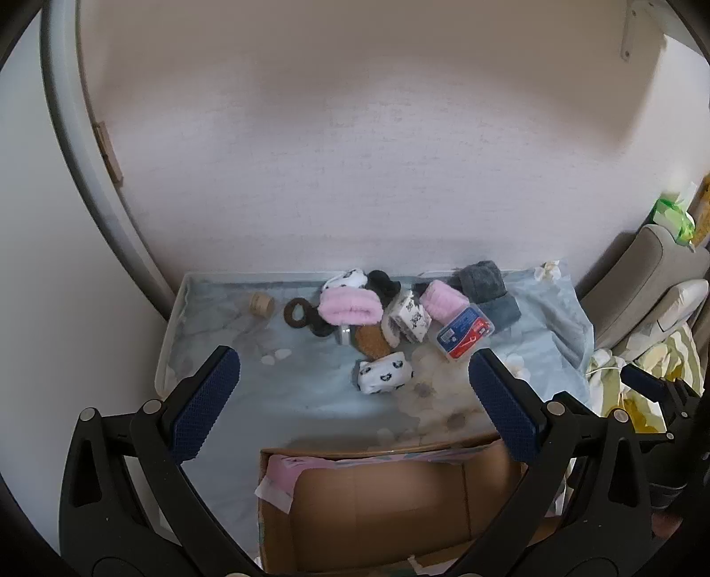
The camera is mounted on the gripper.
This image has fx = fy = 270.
Judging by eye, the spot at <581, 186> is thirty centimetres from the camera.
Checking the spot at <208, 324> against the spot at <349, 144>, the farther from the camera turns out to be the spot at <208, 324>.
Judging by eye, the spot at <180, 113> is twenty-two centimetres from the camera.
The camera's distance to the spot at <462, 156> is greater than its distance to the spot at <287, 91> by six centimetres.
